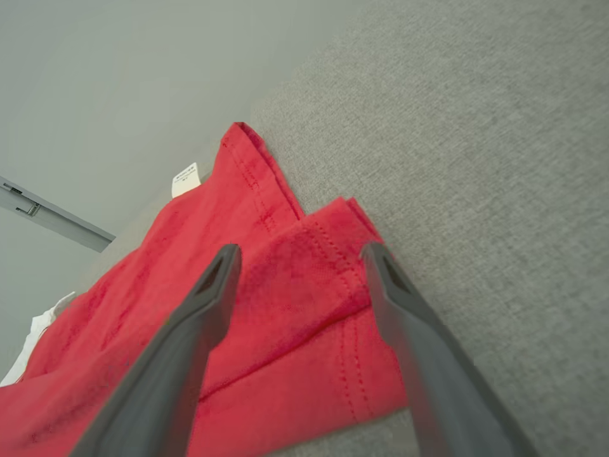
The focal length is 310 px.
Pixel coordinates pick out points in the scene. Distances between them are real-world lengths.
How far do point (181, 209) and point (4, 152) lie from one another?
56.0 cm

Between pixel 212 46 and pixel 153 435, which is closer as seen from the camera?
pixel 153 435

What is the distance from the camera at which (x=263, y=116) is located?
0.245 meters

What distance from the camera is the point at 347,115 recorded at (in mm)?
174

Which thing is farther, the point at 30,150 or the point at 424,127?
the point at 30,150

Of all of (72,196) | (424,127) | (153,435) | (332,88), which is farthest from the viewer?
(72,196)

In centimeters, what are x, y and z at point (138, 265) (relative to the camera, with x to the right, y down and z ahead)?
(-11.6, 2.6, 21.4)

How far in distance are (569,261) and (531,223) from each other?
0.015m

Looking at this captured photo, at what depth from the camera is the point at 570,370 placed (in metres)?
0.074

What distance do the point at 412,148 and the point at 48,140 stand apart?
652 millimetres

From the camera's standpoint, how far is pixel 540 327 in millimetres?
81

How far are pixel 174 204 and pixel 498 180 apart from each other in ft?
0.650

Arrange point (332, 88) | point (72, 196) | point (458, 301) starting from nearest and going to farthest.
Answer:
point (458, 301) < point (332, 88) < point (72, 196)

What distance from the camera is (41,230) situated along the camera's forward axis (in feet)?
2.099

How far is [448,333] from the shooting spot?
0.237 ft

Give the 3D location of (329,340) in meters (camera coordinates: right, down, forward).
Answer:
(0.009, 0.039, 0.109)

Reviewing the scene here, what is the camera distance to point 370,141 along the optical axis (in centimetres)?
15.2

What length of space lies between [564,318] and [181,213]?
0.211 m

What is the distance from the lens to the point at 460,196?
0.112 m

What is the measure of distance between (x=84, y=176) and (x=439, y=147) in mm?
669

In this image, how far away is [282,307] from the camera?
0.392ft

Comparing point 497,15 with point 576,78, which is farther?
point 497,15

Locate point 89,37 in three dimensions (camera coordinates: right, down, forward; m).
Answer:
(-0.322, -0.287, 0.444)
